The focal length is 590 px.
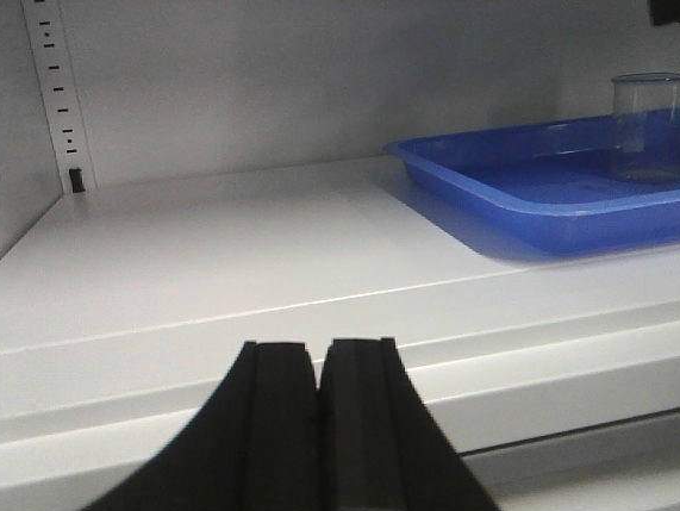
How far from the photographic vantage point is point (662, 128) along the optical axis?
43.0 centimetres

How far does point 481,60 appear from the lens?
0.638 meters

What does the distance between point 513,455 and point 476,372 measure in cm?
3.4

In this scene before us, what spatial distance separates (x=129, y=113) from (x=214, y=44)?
0.109m

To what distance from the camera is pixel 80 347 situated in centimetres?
25.8

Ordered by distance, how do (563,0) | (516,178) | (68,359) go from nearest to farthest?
(68,359) → (516,178) → (563,0)

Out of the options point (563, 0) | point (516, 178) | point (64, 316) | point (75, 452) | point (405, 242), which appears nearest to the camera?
point (75, 452)

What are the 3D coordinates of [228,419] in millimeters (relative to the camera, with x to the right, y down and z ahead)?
(-16, 24, 86)

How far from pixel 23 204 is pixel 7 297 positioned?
0.159m

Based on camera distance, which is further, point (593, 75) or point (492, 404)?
point (593, 75)

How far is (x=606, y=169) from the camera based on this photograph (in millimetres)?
486

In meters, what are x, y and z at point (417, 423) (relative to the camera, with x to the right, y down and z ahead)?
(0.011, 0.025, 0.089)

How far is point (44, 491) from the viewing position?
191mm

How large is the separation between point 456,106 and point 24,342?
51.0 cm

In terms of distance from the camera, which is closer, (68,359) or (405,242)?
(68,359)

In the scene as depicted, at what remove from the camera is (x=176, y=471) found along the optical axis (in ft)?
0.242

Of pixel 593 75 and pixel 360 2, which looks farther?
pixel 593 75

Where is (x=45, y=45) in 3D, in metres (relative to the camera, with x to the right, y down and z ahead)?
(-0.274, -0.195, 0.534)

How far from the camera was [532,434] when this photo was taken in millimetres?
229

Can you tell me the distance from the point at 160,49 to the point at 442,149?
0.288 meters

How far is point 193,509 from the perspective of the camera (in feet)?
0.221

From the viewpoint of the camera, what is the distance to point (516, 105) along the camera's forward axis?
663mm

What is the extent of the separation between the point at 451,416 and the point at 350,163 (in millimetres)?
412
